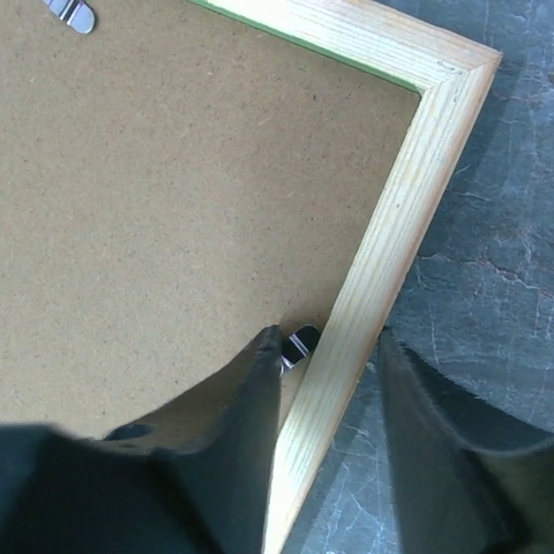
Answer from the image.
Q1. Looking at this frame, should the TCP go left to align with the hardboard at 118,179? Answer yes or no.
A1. yes

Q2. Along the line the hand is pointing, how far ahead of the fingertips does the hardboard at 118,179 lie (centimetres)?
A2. ~4.4 centimetres

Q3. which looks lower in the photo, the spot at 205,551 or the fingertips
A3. the spot at 205,551

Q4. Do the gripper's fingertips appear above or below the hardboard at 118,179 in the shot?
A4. below

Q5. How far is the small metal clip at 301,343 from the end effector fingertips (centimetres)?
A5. ~1.4 centimetres

